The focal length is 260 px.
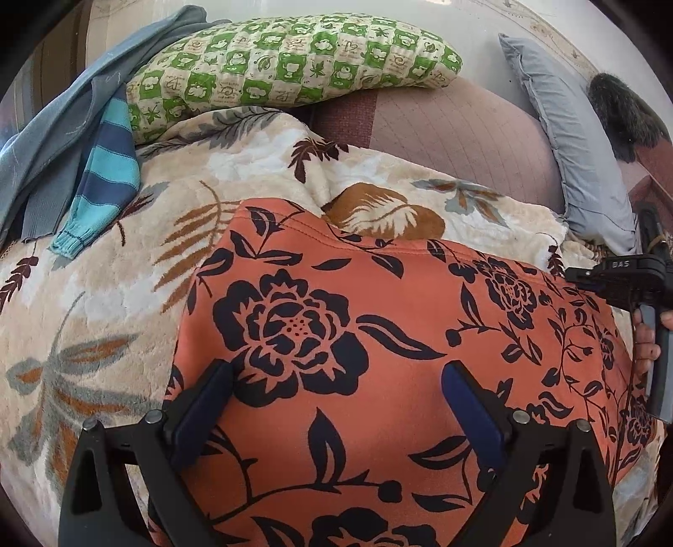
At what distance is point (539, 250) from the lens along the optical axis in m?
0.282

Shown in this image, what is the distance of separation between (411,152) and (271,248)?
0.362 m

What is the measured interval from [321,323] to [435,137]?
40.7 centimetres

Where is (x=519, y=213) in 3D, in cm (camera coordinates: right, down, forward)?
(30.4, -12.6, 33.4)

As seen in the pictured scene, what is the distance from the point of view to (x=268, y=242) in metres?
0.148

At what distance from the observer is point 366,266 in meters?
0.160

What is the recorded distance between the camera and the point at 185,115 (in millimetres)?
255

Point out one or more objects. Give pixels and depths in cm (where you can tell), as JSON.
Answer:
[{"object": "orange floral garment", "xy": [379, 358], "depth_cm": 12.4}, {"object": "leaf-print blanket", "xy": [105, 316]}]

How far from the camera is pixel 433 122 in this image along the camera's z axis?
13.73 inches

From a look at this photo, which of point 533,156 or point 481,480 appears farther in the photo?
point 533,156

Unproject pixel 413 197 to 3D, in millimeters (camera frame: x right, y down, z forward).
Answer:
(97, -116, 298)

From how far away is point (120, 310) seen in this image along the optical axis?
13.2 centimetres

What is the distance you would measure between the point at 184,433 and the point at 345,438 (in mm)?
67

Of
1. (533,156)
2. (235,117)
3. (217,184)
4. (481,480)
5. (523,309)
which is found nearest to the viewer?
(481,480)

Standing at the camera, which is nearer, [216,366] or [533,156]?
[216,366]

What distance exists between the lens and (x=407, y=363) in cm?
12.5

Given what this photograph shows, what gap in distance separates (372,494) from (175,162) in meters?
0.359

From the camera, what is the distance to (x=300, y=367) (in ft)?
0.371
